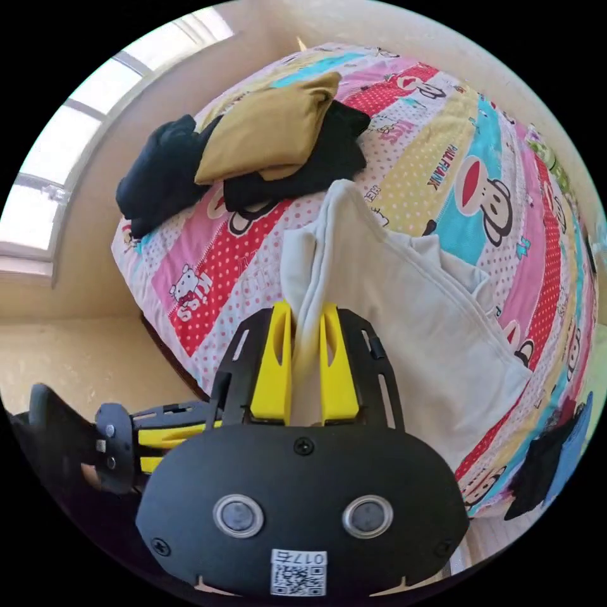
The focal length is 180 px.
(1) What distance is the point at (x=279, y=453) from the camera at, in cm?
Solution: Approximately 4.3 cm.
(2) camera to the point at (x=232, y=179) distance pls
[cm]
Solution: Its depth is about 23.7 cm.
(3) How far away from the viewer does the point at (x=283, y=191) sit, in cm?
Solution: The depth is 23.8 cm.
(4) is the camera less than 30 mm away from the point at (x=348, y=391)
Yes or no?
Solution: no
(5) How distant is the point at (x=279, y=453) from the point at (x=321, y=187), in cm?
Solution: Straight line: 29.5 cm.
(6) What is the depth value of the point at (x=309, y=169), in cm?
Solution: Its depth is about 22.0 cm.
